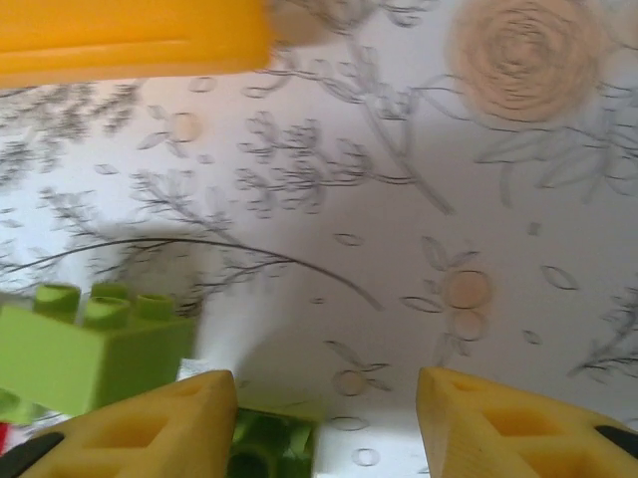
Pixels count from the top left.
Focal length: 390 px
Lining my fingers up with the green brick located at [270, 449] takes a sideways move of 0.015m to the left.
For pointing at the green brick located at [270, 449], the required shift in the wrist image is down.
